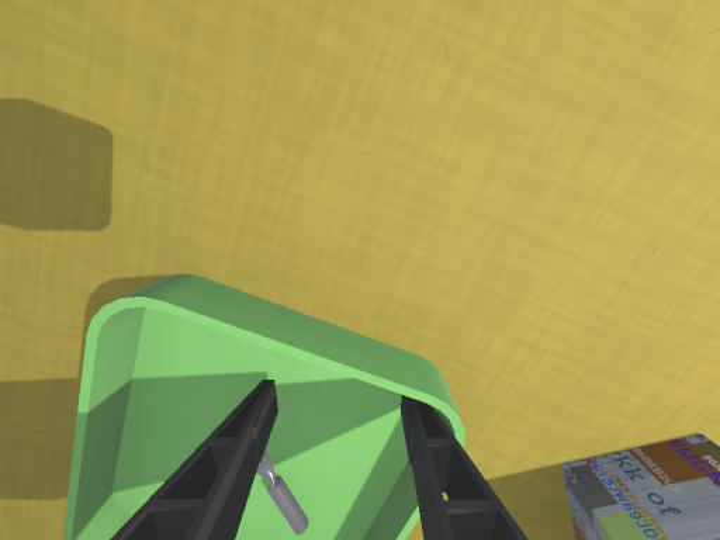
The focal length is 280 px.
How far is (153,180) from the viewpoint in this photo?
0.331 feet

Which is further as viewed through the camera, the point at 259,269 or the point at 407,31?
the point at 259,269

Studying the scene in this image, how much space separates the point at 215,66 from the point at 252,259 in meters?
0.064

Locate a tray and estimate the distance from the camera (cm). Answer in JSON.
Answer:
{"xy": [206, 373], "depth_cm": 12.0}

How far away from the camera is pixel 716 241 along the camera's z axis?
10.2cm

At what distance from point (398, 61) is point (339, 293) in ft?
0.264

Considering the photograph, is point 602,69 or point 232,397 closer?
point 602,69

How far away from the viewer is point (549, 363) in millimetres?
118

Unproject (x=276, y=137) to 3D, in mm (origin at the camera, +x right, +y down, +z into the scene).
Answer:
(-28, -45, 96)

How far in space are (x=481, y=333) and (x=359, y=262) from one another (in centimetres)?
5.8

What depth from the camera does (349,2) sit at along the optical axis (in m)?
0.085

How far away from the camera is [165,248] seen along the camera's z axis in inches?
4.26

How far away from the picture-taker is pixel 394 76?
0.090m

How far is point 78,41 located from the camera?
0.293 feet

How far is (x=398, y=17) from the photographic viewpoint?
3.36 inches

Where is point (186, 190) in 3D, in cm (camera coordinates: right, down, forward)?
(-6.2, -2.9, 10.2)

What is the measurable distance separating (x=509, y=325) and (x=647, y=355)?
0.194 ft
